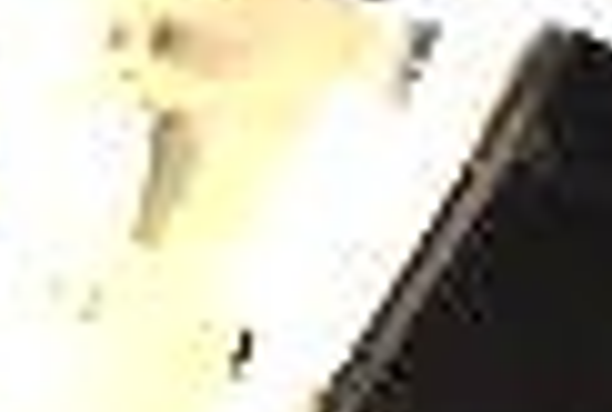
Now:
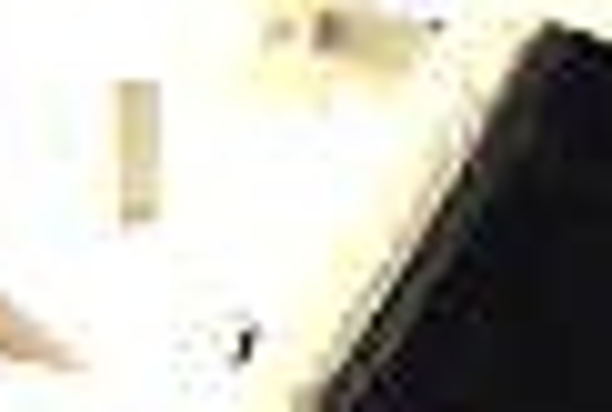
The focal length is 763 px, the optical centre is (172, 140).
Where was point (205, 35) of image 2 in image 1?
[50, 32]
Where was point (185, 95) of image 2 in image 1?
[11, 89]
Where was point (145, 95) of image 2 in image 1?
out of view
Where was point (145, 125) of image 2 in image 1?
out of view
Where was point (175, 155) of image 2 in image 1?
out of view
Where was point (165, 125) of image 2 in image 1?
out of view
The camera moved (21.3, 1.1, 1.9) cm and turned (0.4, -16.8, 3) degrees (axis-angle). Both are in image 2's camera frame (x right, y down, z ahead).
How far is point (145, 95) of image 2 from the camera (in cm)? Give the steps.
Same point in image 1: out of view, so can't triangulate
Depth ≈ 312.6 cm
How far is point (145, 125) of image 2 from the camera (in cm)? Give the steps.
Same point in image 1: out of view, so can't triangulate
Depth ≈ 317.1 cm
